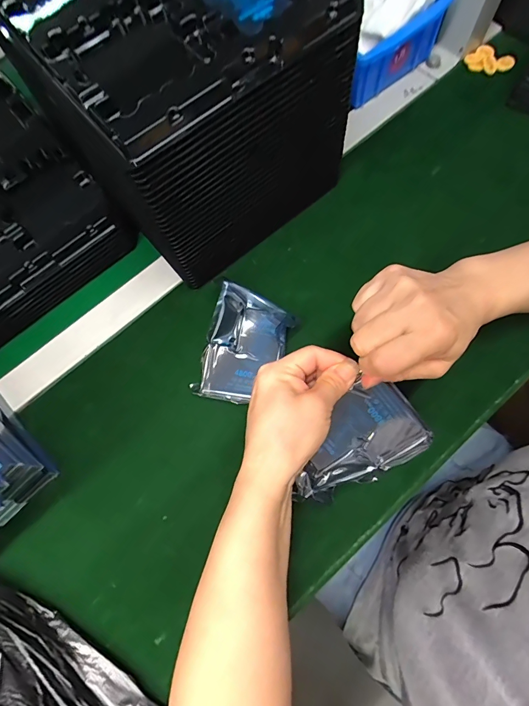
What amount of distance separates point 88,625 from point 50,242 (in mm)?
363

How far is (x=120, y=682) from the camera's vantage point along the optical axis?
0.28 m

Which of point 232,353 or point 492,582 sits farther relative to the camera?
point 232,353

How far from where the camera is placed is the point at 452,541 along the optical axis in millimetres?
284

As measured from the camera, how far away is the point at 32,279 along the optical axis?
360 mm

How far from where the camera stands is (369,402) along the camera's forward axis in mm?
281

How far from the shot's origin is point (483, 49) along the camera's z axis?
0.44m

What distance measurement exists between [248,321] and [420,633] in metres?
0.28

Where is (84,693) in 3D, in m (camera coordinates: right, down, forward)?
(-0.138, 0.262, 0.276)

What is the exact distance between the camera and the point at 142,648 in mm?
291

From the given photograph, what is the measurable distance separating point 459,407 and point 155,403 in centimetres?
27.9

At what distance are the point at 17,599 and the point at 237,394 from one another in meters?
0.25

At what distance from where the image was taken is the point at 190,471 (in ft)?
1.09

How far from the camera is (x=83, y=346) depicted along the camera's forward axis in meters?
0.38

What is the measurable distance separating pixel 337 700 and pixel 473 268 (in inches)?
44.78

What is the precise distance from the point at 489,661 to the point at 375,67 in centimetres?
54.1

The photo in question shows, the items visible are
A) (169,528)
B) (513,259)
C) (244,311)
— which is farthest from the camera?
(244,311)

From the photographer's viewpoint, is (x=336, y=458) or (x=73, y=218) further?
(x=73, y=218)

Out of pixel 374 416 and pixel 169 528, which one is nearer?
pixel 374 416

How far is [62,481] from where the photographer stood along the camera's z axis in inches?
13.26

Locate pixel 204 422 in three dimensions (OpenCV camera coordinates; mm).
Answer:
(-57, 65, 341)

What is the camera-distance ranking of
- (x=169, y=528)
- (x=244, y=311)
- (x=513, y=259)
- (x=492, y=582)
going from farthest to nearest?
(x=244, y=311)
(x=169, y=528)
(x=513, y=259)
(x=492, y=582)

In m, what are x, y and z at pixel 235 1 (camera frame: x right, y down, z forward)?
(-0.022, -0.261, 0.273)
